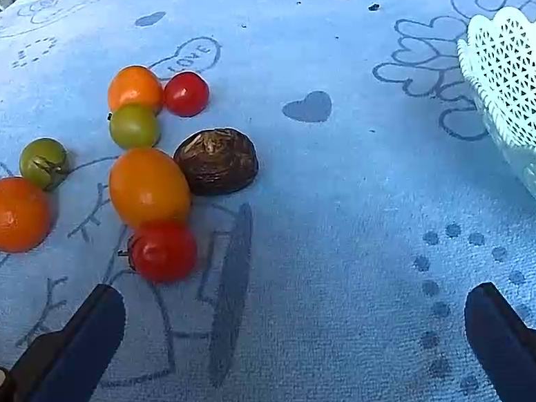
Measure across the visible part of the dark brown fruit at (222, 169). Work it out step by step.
Real size ≈ 3.4 cm
Endpoints: (202, 130), (235, 192)
Size in pixels = √((235 - 202)² + (192 - 130)²) = 70 px
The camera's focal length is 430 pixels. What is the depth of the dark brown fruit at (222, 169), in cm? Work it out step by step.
Depth = focal length · real size / size in pixels = 430 · 3.4 / 70 = 20.9 cm
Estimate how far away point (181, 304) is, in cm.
15.8
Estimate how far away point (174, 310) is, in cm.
15.6
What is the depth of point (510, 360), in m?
0.078
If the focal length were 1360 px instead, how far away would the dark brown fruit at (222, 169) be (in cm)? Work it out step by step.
Depth = focal length · real size / size in pixels = 1360 · 3.4 / 70 = 66.1 cm
